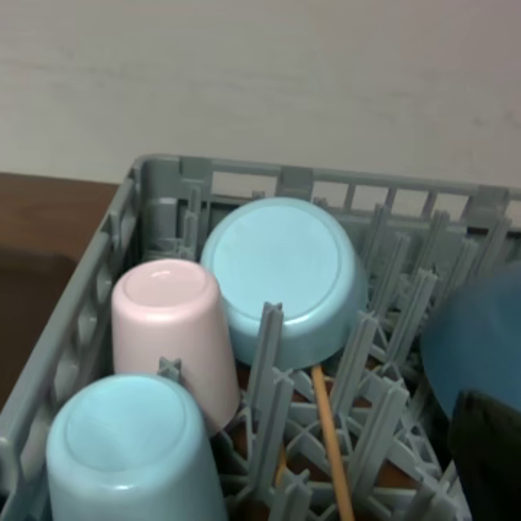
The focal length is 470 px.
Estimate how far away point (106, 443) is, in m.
0.16
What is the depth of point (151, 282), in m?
0.25
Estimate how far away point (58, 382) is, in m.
0.22
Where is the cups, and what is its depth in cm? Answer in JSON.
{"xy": [172, 340], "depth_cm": 22.8}
